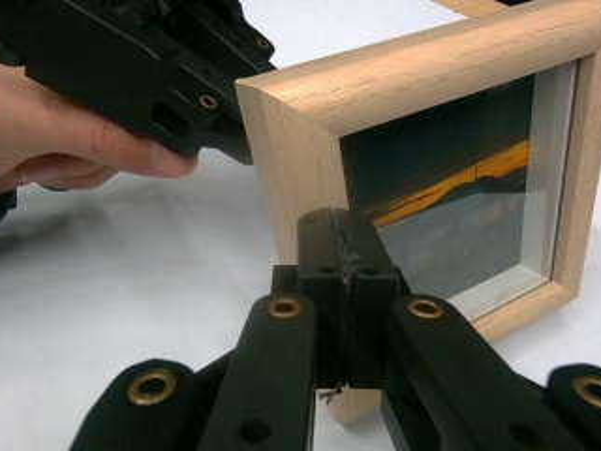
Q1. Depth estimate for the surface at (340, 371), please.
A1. Estimated at 3.3 in.

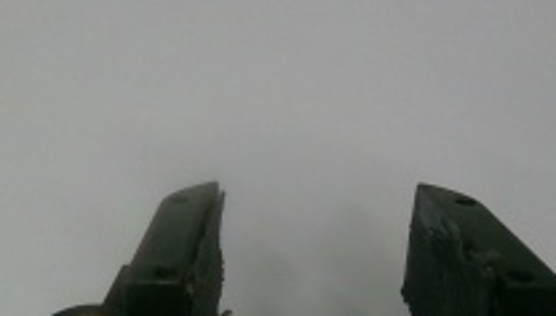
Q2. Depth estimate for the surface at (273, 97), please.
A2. Estimated at 7.2 in.

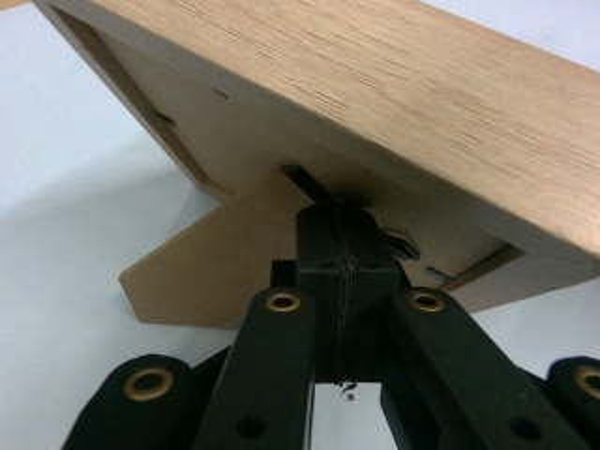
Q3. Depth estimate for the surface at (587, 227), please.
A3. Estimated at 2.7 in.

